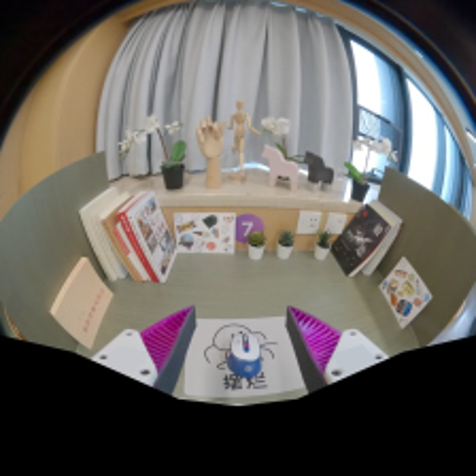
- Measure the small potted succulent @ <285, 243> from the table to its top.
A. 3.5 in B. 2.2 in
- A. 3.5 in
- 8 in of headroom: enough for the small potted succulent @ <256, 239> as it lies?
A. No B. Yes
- B. Yes
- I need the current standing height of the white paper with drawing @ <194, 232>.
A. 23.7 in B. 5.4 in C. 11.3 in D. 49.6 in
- B. 5.4 in
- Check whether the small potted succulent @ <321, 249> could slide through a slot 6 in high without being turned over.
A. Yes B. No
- A. Yes
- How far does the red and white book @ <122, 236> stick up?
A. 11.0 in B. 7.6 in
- B. 7.6 in
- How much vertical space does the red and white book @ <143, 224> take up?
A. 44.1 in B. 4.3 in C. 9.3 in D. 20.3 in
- C. 9.3 in
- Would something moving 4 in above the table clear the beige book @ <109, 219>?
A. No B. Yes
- A. No
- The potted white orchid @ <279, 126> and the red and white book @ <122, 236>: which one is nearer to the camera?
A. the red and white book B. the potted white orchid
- A. the red and white book
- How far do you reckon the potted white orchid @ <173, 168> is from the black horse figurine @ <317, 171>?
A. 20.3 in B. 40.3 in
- A. 20.3 in
